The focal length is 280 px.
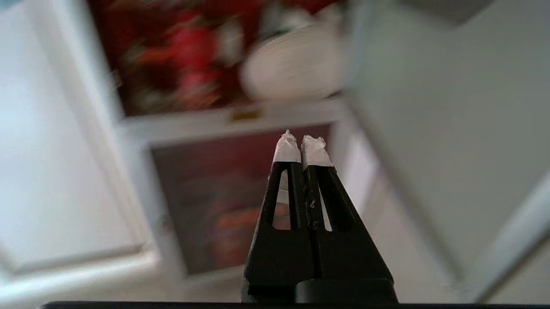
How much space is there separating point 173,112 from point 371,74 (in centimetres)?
50.4

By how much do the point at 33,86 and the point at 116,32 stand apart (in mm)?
362

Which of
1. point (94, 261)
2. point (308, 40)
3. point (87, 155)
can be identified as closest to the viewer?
point (308, 40)

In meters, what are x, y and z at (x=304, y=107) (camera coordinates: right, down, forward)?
(0.077, -0.135, 0.773)

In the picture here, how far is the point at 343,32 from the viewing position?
722 millimetres

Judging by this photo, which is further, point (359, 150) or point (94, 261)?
point (94, 261)

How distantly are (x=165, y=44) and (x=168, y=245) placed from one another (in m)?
0.662

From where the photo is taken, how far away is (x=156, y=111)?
73.7 cm

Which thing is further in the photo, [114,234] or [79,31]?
[114,234]

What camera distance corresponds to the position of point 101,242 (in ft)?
3.833

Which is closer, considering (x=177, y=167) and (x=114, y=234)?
(x=177, y=167)

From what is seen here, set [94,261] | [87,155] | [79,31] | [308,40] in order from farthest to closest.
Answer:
[94,261] → [87,155] → [308,40] → [79,31]

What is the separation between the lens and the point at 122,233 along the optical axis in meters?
1.168

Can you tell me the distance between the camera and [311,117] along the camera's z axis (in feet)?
2.628

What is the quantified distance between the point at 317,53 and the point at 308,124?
19.6 centimetres

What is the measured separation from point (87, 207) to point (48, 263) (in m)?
0.377

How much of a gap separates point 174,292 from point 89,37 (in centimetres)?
115.0

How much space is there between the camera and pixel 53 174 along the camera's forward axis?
0.934 meters

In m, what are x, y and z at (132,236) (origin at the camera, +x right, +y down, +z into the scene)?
(-0.621, 0.349, 1.191)

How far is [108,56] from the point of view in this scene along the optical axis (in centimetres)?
61.7

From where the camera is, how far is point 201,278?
1127 mm

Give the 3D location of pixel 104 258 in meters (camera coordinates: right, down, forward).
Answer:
(-0.757, 0.456, 1.216)

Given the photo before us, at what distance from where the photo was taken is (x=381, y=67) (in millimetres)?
630
